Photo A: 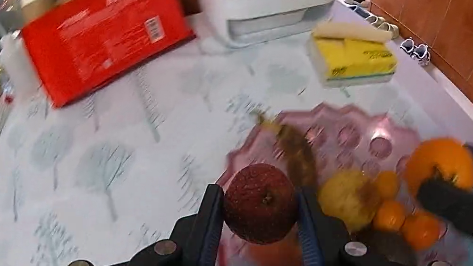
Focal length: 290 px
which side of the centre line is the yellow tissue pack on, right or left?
Right.

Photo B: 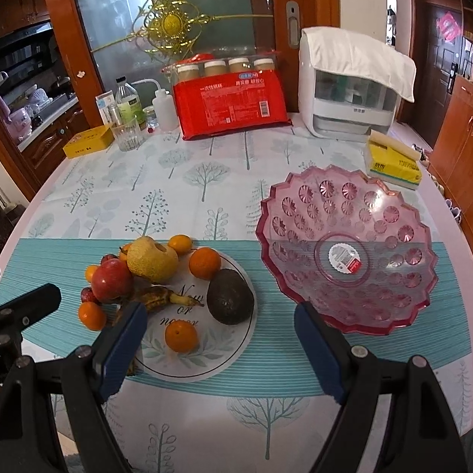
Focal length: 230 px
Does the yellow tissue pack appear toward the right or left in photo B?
Left.

